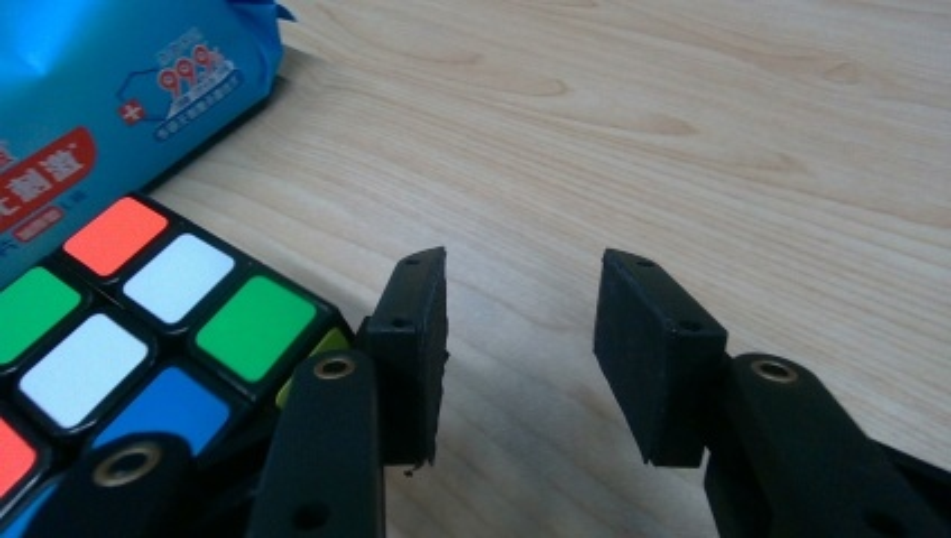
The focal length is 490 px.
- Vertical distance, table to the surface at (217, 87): 0.019 m.
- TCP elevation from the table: 0.025 m.
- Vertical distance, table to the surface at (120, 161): 0.017 m.
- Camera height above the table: 0.122 m.
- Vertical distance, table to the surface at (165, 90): 0.028 m.
